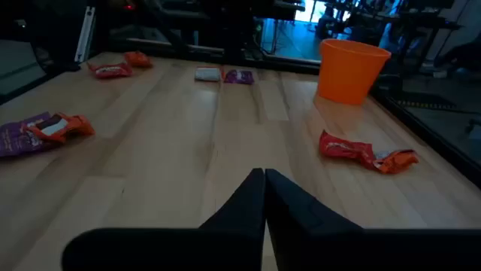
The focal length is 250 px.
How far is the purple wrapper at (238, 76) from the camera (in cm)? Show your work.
Real size ≈ 6.7 cm
Opposite edges: (226, 76), (253, 77)
Size in the image = √((253 - 226)² + (77 - 76)²) = 27 px
Depth = focal length × real size / size in the image = 250 × 6.7 / 27 = 62.0 cm
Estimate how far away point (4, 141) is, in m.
0.289
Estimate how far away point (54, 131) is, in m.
0.305
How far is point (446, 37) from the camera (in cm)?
368.9
